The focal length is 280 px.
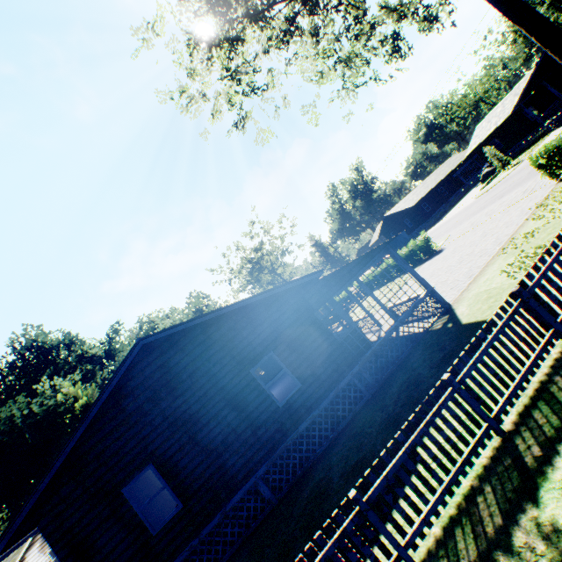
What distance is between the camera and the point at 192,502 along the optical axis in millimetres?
8500

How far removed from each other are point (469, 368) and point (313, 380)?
18.6 ft

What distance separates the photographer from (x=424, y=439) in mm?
6164

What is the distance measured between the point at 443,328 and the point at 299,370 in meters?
5.40

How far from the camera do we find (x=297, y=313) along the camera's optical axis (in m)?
10.5

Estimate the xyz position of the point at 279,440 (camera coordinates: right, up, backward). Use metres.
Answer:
(-0.04, -5.25, -9.26)

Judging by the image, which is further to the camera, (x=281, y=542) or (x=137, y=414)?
(x=137, y=414)

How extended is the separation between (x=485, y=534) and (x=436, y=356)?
5.52m

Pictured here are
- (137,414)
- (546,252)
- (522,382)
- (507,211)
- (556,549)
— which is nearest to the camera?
(556,549)

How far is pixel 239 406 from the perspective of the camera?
9406 millimetres

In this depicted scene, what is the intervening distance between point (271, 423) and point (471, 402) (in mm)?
6351

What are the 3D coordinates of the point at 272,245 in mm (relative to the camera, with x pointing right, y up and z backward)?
(-1582, 6743, -53281)

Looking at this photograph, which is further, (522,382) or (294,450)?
(294,450)

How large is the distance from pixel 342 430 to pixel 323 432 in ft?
2.05

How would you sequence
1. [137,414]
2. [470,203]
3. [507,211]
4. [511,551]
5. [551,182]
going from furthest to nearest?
[470,203], [507,211], [551,182], [137,414], [511,551]

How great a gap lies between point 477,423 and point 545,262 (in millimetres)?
3807

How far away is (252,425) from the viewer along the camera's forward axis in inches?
366

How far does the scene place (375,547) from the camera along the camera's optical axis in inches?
192

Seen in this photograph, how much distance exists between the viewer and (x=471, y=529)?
156 inches

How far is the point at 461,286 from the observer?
12.2 meters

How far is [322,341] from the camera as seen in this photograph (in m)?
10.4

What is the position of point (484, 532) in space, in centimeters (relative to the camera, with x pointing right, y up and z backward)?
(276, -341, -381)

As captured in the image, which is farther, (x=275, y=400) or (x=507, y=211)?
(x=507, y=211)
